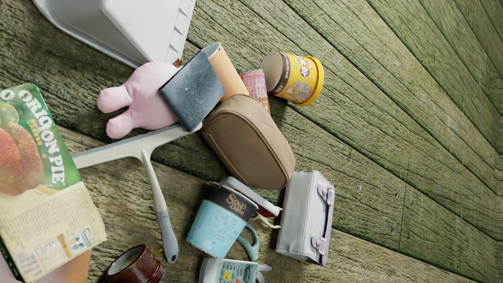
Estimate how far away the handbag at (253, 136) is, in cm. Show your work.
Edge pixels: (220, 103), (284, 187)
Real size ≈ 20.9 cm
Size in pixels = sqrt((284 - 220)^2 + (187 - 103)^2) = 106 px
Focal length ≈ 360 px
Distance = focal length * real size / size in pixels = 360 * 20.9 / 106 = 71.0 cm
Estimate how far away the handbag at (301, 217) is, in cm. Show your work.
Edge pixels: (315, 170), (300, 260)
Real size ≈ 21.9 cm
Size in pixels = sqrt((315 - 300)^2 + (260 - 170)^2) = 91 px
Distance = focal length * real size / size in pixels = 360 * 21.9 / 91 = 86.6 cm
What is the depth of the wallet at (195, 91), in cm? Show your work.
Edge pixels: (172, 112), (214, 70)
Real size ≈ 10.5 cm
Size in pixels = sqrt((214 - 172)^2 + (112 - 70)^2) = 59 px
Distance = focal length * real size / size in pixels = 360 * 10.5 / 59 = 64.1 cm
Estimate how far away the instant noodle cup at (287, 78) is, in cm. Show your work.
Edge pixels: (259, 67), (323, 67)
Real size ≈ 14.8 cm
Size in pixels = 323 - 259 = 64 px
Distance = focal length * real size / size in pixels = 360 * 14.8 / 64 = 83.2 cm
